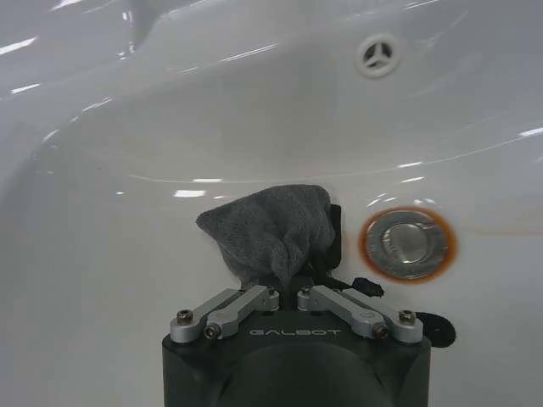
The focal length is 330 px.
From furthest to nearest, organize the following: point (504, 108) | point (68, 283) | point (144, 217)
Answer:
point (144, 217) → point (68, 283) → point (504, 108)

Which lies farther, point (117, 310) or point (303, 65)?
point (117, 310)

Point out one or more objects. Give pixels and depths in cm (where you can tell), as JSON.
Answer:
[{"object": "drain", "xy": [409, 242], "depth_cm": 24.5}, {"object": "towel", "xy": [270, 230]}]

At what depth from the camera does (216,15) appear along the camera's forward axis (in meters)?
0.248

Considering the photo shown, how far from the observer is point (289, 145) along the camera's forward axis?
0.264m

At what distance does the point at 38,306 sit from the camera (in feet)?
0.814

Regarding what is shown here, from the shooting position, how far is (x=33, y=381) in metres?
0.236

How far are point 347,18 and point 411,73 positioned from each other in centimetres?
5.6

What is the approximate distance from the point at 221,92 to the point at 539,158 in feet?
0.741

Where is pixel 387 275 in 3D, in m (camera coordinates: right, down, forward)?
(0.089, 0.051, 0.244)

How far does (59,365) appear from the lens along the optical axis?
243 millimetres

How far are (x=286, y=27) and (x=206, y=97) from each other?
7.4cm

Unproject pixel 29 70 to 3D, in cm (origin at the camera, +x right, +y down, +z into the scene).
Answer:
(-20.9, -11.9, 28.9)

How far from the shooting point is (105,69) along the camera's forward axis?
267mm

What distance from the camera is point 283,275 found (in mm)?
176

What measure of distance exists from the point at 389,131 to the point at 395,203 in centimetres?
5.6

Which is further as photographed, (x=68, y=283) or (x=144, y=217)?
(x=144, y=217)

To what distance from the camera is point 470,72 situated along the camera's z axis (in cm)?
21.2
